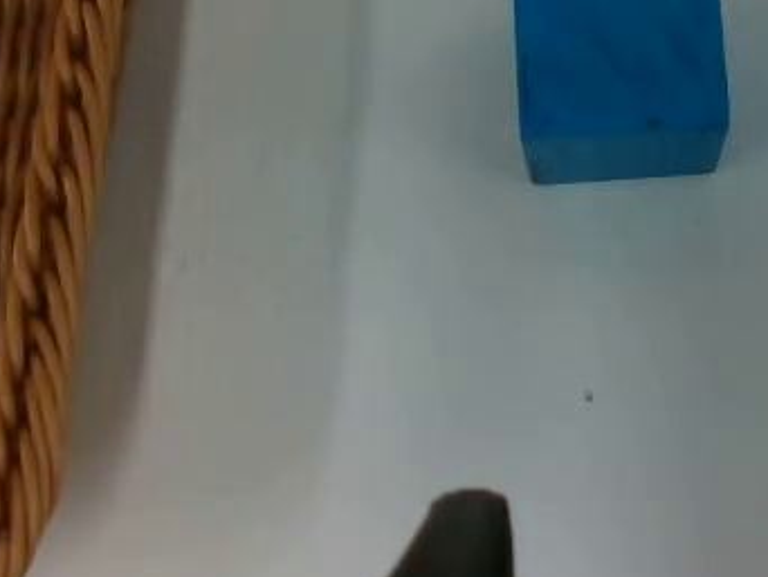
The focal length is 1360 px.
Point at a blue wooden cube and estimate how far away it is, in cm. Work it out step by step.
Location: (618, 55)
Edge pixels: (517, 63), (723, 50)
Span in the image = √((723 - 517)² + (63 - 50)²) = 206 px
Actual span ≈ 4.8 cm
Depth = focal length · actual span / span in the image = 1360 · 4.8 / 206 = 31.7 cm
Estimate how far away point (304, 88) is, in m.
0.375
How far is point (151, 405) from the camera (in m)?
0.356
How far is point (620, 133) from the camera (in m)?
0.319
